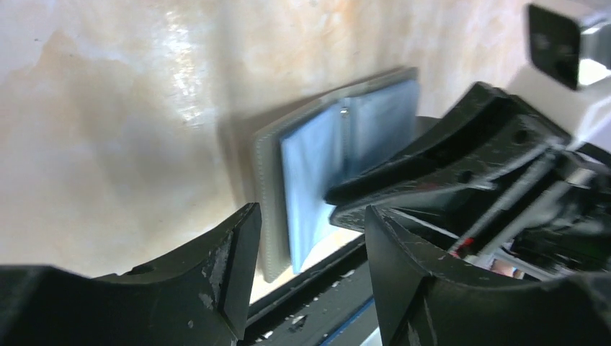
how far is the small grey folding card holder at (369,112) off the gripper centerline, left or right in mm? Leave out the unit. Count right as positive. 38
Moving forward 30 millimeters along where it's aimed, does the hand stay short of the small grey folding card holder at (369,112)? Yes
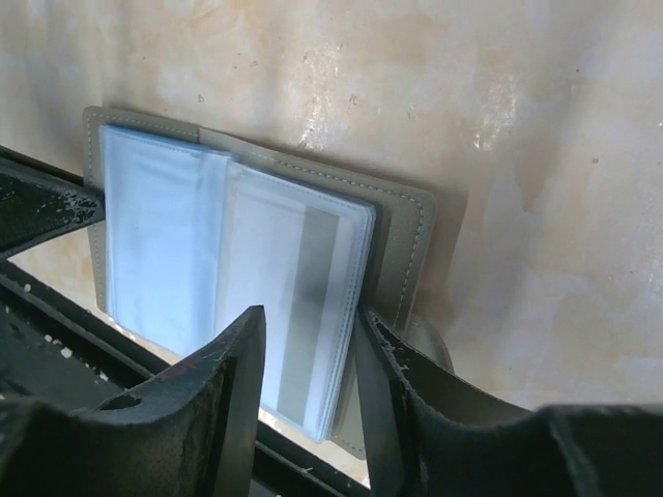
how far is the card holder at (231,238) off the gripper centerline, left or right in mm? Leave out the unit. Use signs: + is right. -30
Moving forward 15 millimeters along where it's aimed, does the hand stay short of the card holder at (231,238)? Yes
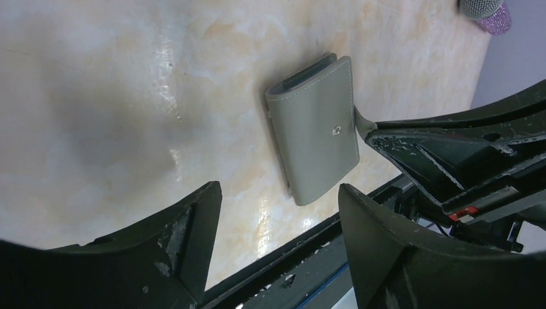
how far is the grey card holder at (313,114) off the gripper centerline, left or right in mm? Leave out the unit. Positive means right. 26
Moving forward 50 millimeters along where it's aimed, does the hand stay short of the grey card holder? Yes
